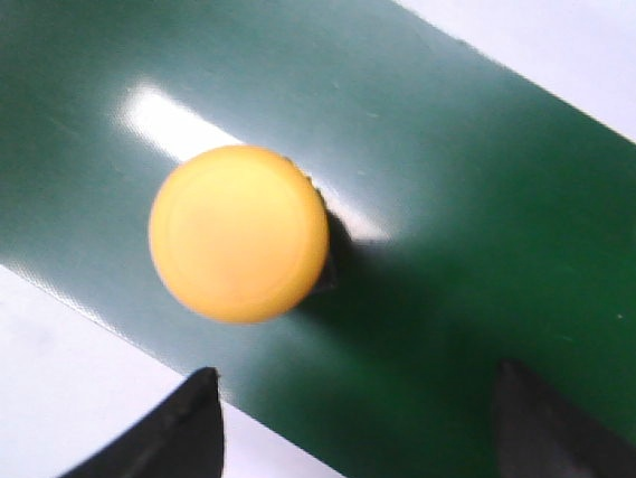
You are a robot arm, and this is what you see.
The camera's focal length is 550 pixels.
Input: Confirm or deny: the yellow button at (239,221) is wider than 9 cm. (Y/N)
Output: N
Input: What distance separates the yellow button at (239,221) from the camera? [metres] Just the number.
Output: 0.117
